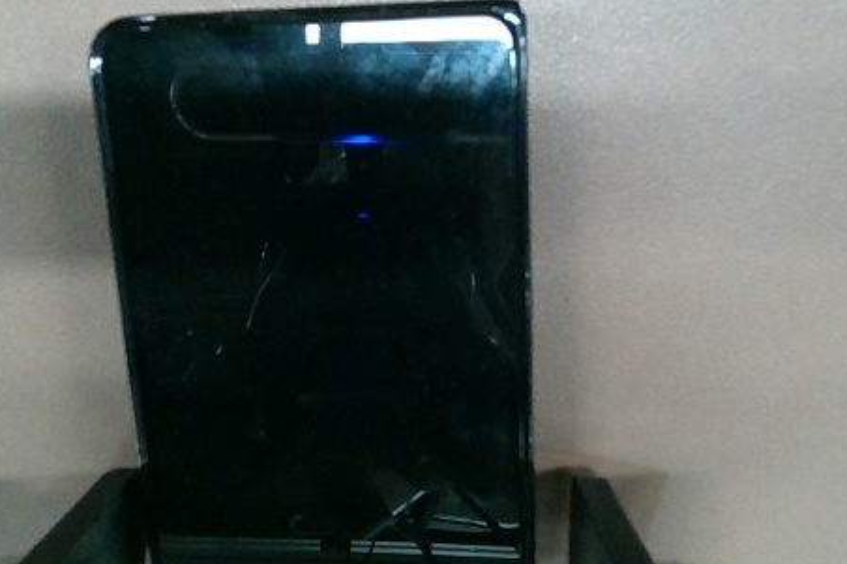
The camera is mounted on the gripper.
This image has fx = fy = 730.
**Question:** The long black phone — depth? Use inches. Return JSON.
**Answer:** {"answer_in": 5}

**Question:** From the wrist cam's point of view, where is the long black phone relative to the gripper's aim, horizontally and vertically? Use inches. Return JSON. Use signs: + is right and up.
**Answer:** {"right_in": 0, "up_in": 2}

